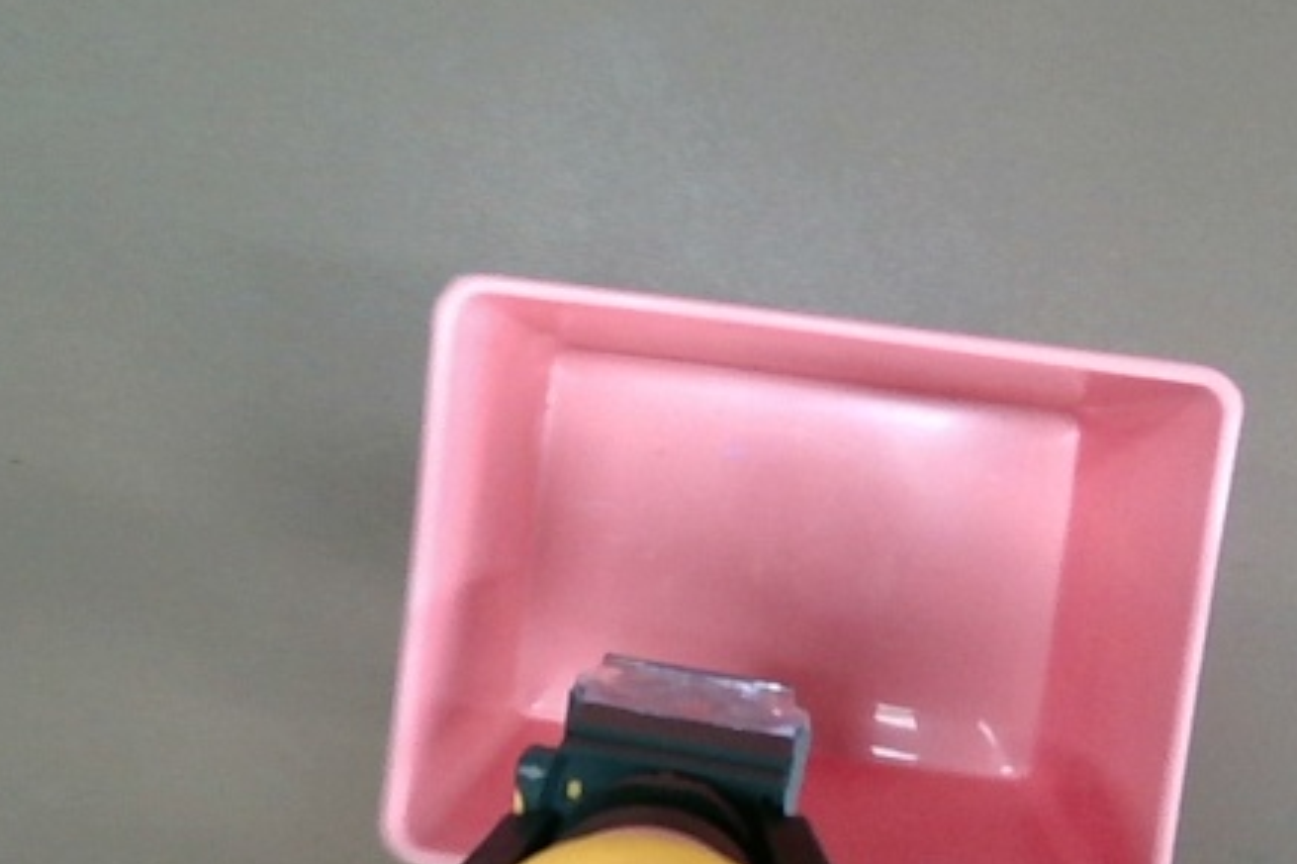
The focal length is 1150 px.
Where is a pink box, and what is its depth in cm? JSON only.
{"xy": [951, 535], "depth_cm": 27.3}
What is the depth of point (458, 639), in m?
0.23
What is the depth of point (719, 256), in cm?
27.3
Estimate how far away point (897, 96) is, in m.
0.27
